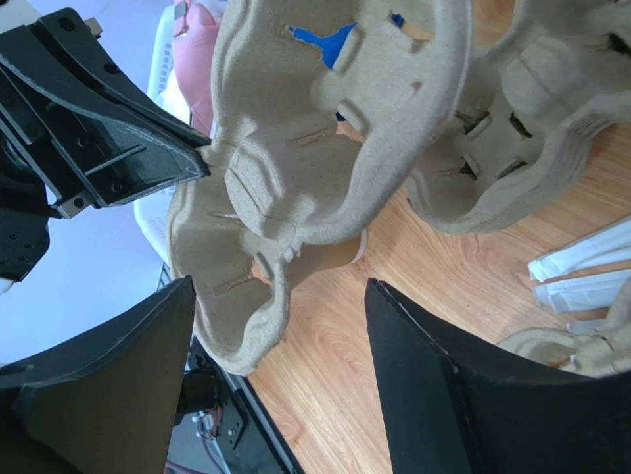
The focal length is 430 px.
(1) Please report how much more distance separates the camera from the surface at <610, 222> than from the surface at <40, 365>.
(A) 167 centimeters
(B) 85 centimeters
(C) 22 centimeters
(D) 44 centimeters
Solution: C
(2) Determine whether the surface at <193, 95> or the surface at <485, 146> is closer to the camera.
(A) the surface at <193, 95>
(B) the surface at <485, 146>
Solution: B
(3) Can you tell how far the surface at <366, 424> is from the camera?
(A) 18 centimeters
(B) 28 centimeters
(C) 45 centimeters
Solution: C
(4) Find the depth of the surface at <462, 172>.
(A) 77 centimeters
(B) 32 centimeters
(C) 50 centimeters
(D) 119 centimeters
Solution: B
